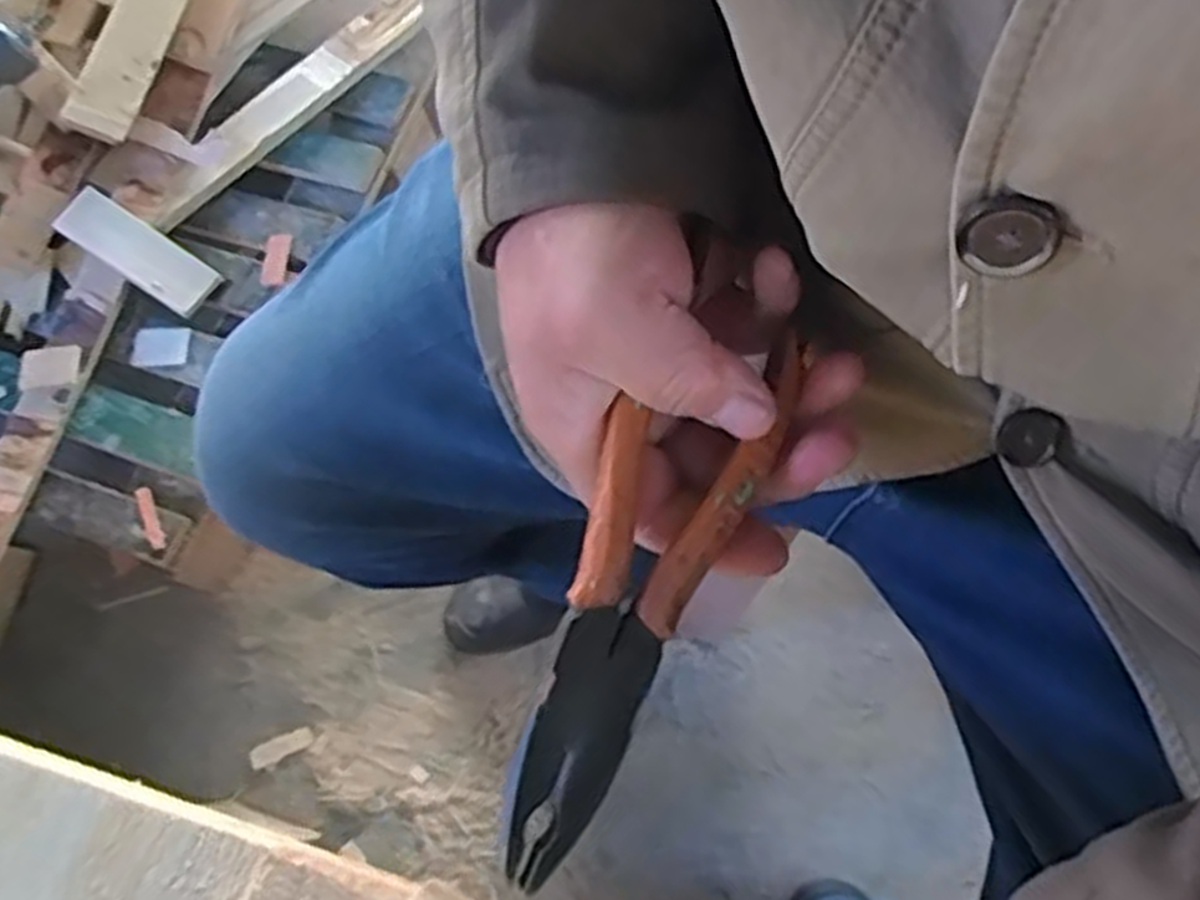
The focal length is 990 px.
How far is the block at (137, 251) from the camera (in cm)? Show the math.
Endpoints: (67, 204), (206, 299)
Actual span ~ 15.7 cm
Span in the image = sqrt((206 - 67)**2 + (299 - 204)**2) = 168 px
Depth = focal length * actual span / span in the image = 990 * 15.7 / 168 = 92.5 cm
